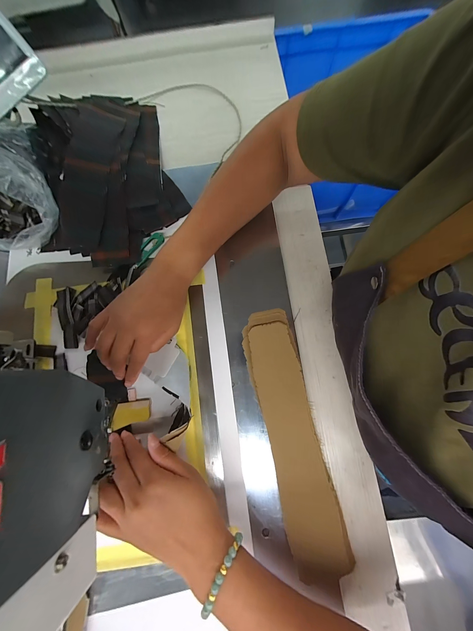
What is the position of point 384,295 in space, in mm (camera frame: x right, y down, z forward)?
(136, -18, 207)

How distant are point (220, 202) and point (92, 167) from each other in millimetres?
217

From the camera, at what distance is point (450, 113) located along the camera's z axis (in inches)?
5.99

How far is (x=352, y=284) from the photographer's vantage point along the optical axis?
9.01 inches

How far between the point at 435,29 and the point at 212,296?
299 mm

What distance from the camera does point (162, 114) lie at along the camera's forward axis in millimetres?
421

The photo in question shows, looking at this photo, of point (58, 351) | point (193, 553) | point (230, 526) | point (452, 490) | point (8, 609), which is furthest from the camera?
point (58, 351)

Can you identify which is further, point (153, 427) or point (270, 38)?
point (270, 38)

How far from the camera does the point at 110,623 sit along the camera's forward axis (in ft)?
0.86

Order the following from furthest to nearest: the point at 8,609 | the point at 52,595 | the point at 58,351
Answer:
the point at 58,351 → the point at 52,595 → the point at 8,609

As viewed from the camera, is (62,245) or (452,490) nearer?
(452,490)

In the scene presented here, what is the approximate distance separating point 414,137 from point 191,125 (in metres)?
0.38

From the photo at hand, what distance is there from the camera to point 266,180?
0.908 feet

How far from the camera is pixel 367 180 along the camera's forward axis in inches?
9.50

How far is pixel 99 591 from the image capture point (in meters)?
0.27

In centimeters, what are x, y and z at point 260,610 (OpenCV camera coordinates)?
(2.0, 25.2, 19.3)

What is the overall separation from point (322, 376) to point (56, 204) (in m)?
0.46

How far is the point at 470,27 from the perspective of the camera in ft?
0.45

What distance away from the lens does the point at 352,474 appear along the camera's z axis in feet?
0.93

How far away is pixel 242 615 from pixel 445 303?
1.013 ft

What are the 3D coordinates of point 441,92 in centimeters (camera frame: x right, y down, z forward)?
(13.9, -15.1, 15.3)

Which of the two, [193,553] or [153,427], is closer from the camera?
[193,553]

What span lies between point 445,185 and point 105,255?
383 mm
